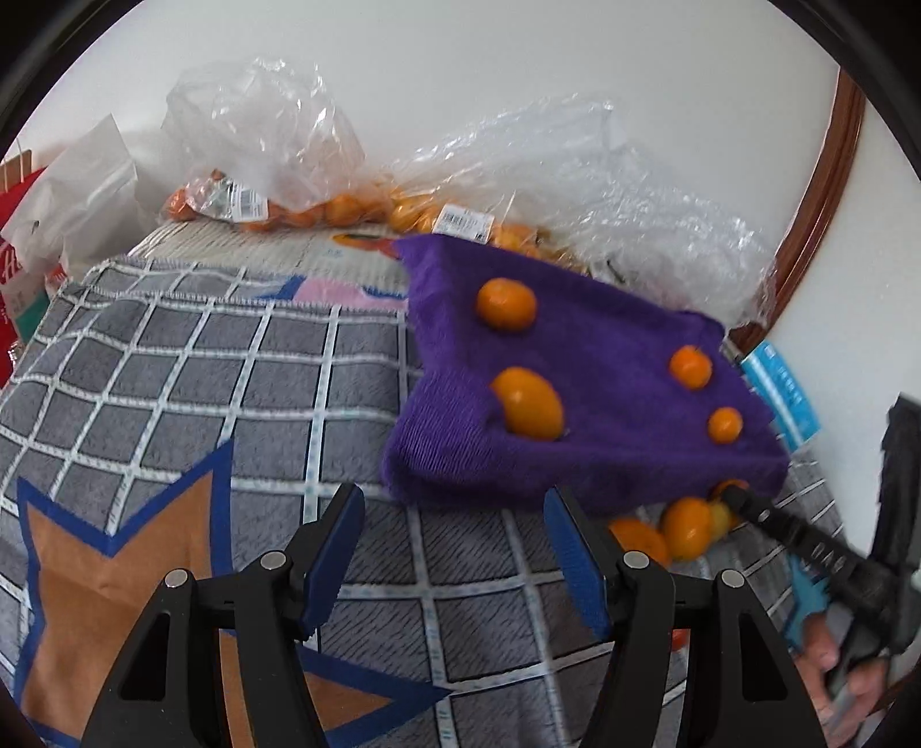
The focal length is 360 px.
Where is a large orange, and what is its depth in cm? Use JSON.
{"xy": [506, 305], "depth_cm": 22.5}
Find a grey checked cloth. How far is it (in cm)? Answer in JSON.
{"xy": [276, 375], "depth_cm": 16.2}
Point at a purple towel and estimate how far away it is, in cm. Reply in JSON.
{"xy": [673, 461], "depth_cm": 15.6}
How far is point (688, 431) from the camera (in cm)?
24.0
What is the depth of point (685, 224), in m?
0.293
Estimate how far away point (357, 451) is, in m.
0.144
